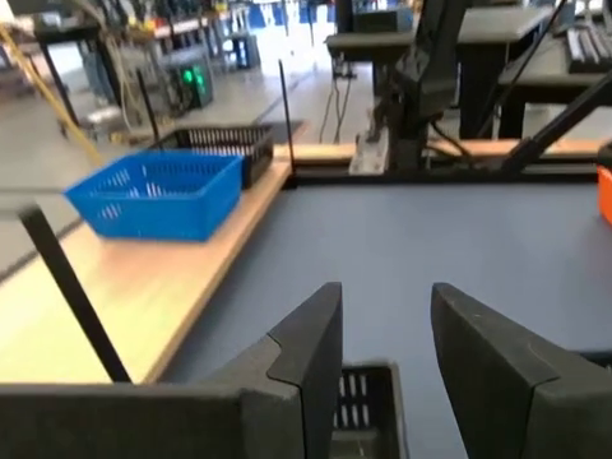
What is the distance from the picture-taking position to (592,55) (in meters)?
0.777

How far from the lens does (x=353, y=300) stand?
385mm

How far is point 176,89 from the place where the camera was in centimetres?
383.4

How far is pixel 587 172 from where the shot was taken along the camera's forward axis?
51.7 cm

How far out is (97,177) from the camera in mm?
457

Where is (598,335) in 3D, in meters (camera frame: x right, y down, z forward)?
(0.233, 0.085, 0.305)

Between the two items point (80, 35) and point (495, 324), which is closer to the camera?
point (495, 324)

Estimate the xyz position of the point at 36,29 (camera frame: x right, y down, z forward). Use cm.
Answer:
(-201.6, -150.1, 330.0)

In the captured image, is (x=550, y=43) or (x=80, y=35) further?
(x=80, y=35)

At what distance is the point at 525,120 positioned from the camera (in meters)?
0.868

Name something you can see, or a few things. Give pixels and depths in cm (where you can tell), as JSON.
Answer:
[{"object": "blue basket", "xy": [163, 191]}, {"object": "wooden shelf", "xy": [138, 300], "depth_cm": 35.0}]

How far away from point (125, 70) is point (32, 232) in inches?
163.70

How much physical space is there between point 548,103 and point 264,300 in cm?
74.1

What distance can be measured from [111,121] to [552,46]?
12.009 feet

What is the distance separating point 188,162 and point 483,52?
690 millimetres

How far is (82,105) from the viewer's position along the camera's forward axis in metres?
4.101

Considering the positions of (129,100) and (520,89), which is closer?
(520,89)

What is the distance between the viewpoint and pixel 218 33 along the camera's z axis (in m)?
3.988
